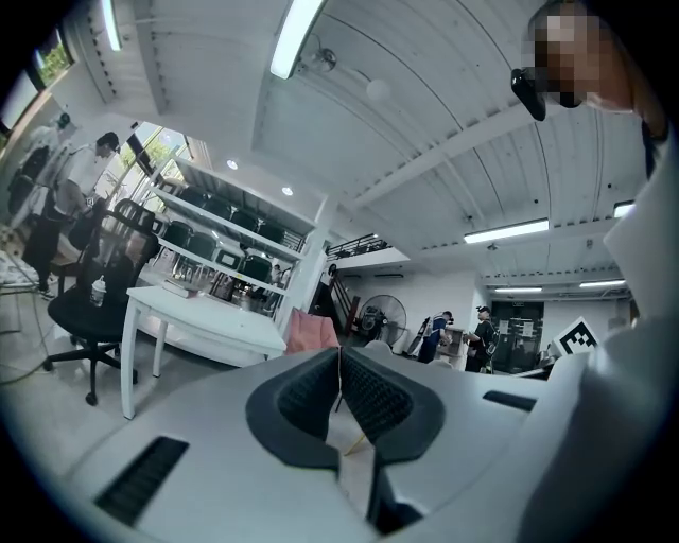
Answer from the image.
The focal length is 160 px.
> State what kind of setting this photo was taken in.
It looks like an indoor workshop or lab space with a high white ceiling.
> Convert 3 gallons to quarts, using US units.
12 quarts
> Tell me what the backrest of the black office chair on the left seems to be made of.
Black mesh, probably plastic or fabric
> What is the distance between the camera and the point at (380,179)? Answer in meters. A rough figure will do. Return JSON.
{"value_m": 2.3}
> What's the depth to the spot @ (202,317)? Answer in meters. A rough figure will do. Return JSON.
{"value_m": 0.7}
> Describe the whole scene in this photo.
A wide fisheye view from a gripper shows a bright room with a white ceiling and long strip lights. On the left are a black office chair, a white table and shelves, with people standing nearby. Further back, two people stand near a large fan, and a black-and-white square marker is on the right.
